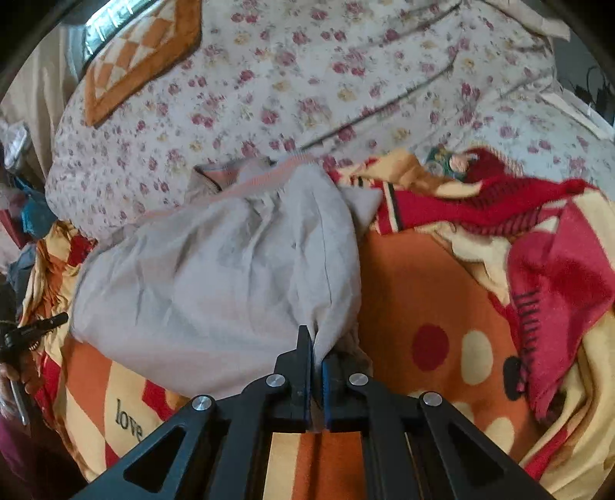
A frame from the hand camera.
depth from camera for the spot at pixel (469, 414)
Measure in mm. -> 106 mm or so.
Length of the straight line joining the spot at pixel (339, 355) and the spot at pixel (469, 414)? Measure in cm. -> roughly 10.5 cm
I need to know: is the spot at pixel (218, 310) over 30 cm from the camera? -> No
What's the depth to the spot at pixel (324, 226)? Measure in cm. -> 16.2 cm or so.
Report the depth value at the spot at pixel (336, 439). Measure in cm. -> 11.7 cm.
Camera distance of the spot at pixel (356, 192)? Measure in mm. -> Somewhere near 245 mm.
